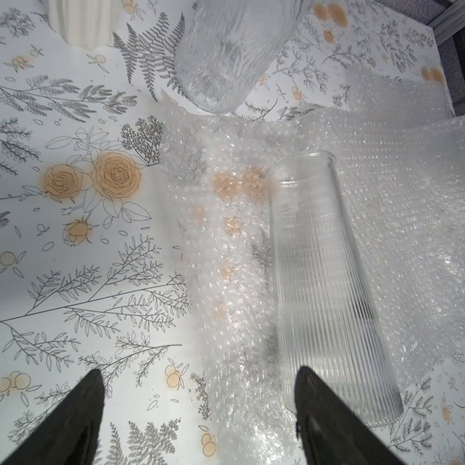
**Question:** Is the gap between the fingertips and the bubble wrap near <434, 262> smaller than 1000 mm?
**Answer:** yes

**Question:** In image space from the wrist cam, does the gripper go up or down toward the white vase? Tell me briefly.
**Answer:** Looks like up.

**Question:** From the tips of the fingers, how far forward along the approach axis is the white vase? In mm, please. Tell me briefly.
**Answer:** Close to 192 mm.

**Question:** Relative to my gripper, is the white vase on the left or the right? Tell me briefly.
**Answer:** My answer: left.

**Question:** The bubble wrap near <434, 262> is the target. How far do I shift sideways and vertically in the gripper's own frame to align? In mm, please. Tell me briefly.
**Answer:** The gripper should go 315 mm right and 102 mm down.

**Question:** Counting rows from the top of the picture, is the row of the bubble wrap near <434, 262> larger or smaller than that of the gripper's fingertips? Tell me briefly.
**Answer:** The row number is smaller for the bubble wrap near <434, 262>.

